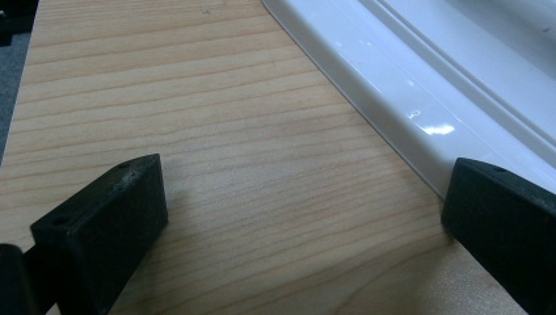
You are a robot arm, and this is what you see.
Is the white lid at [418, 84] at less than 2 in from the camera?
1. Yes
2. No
2. No

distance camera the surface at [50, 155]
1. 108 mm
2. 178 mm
1. 108 mm

